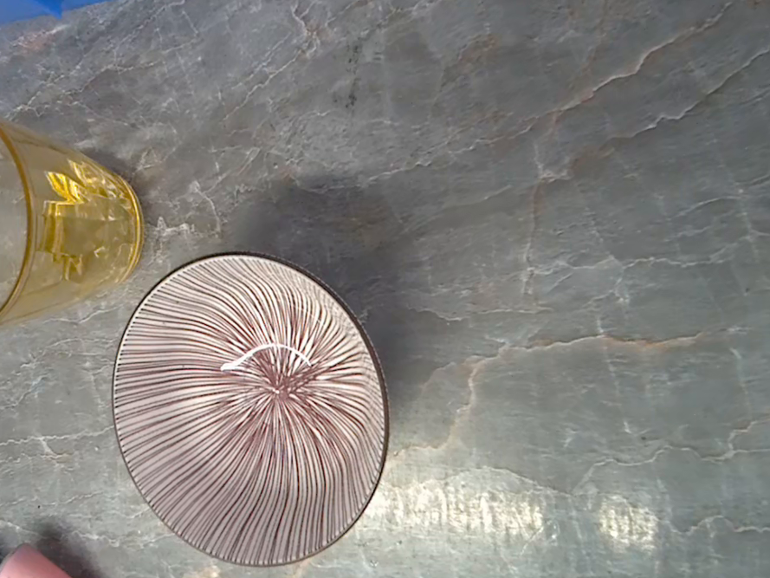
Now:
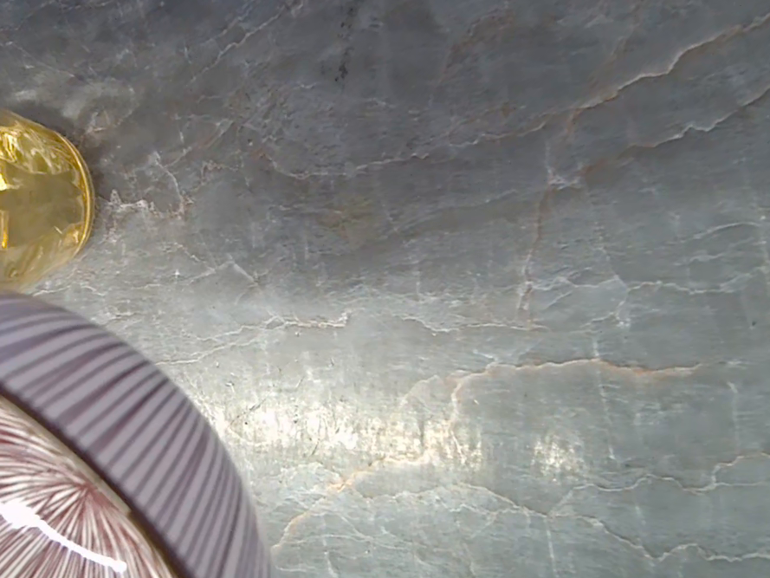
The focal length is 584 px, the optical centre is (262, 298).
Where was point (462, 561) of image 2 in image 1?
[492, 548]
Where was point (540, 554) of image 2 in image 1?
[568, 535]
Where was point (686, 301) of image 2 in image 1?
[680, 274]
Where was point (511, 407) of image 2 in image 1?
[525, 388]
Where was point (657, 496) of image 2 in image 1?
[677, 467]
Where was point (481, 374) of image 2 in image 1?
[494, 358]
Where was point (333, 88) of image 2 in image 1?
[344, 113]
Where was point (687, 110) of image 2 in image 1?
[657, 103]
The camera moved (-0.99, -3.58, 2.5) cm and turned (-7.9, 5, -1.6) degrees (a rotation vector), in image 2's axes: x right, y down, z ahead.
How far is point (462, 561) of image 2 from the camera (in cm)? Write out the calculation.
In image 1: (492, 548)
Lens distortion: small, but non-square pixels can throw off triangulation
Depth by eye ≈ 24.0 cm
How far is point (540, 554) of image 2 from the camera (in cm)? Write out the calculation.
In image 1: (568, 535)
Lens distortion: small, but non-square pixels can throw off triangulation
Depth by eye ≈ 23.0 cm
